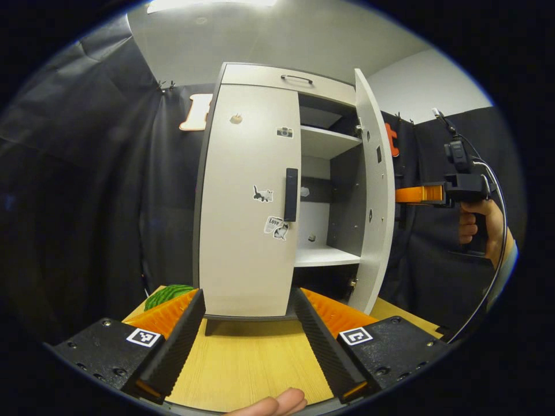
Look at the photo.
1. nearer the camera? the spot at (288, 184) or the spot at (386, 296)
the spot at (288, 184)
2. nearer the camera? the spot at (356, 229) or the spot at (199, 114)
the spot at (356, 229)
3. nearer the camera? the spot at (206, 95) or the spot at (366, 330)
the spot at (366, 330)
